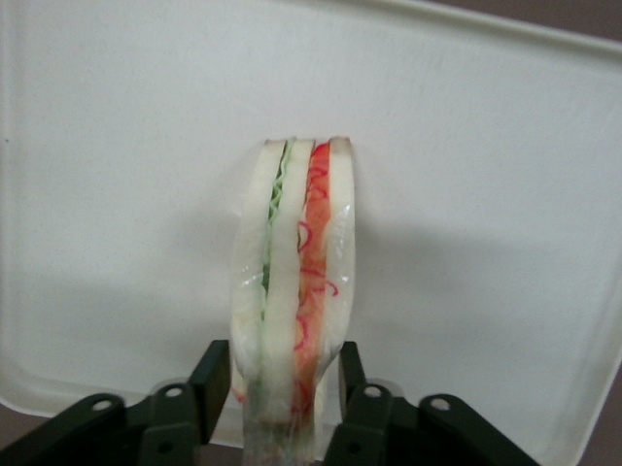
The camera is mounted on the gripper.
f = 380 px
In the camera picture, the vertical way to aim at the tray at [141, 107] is up.
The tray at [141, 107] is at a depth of 7.9 inches.
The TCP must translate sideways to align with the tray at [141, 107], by 3.1 inches to the left.
